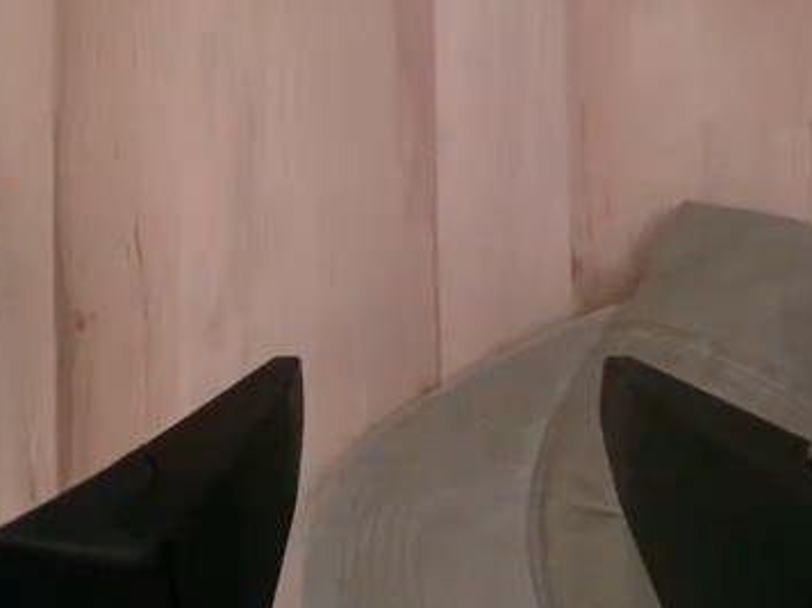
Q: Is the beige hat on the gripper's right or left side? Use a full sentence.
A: From the hand's current position, the beige hat is to the right.
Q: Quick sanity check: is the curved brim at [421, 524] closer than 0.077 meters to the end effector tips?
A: Nope
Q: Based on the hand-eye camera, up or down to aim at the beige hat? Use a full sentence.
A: The gripper, to aim squarely at the beige hat, must move in the image down.
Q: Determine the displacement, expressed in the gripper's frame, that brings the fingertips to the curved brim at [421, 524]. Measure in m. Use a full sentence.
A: Shift 0.001 meters to the left, 0.100 meters down and 0.094 meters forward.
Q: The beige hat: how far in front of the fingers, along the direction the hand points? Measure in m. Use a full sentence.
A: The gripper's remaining advance to be level with the beige hat is 0.080 meters.
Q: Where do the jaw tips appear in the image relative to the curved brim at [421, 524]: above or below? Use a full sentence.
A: In the image, the jaw tips are above the curved brim at [421, 524].
